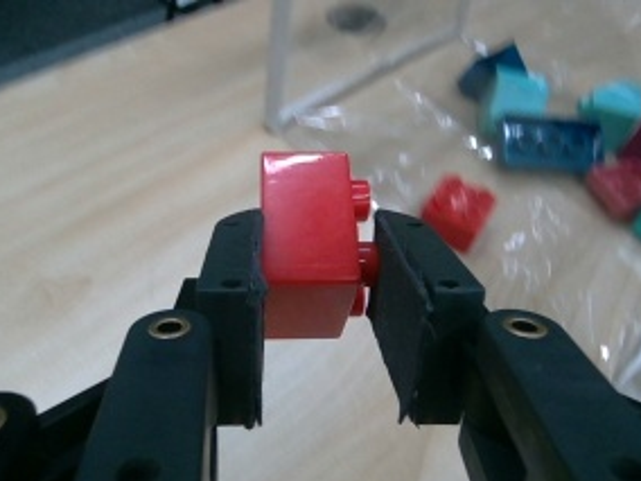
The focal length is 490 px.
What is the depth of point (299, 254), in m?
0.10
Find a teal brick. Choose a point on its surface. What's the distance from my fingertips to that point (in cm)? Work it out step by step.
Where the fingertips would meet: pixel (310, 250), depth ≈ 10.8 cm
Teal brick: pixel (612, 107), depth ≈ 29.1 cm
Forward = object depth − fingertip depth = 29.1 − 10.8 = 18.3 cm
Right of the fingertips ≈ 18.9 cm
Down from the fingertips ≈ -9.4 cm
Total distance = √(forward² + right² + down²) = √(18.3² + 18.9² + (-9.4)²) = 27.9 cm
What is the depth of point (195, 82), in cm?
34.9
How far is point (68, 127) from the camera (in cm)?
31.6
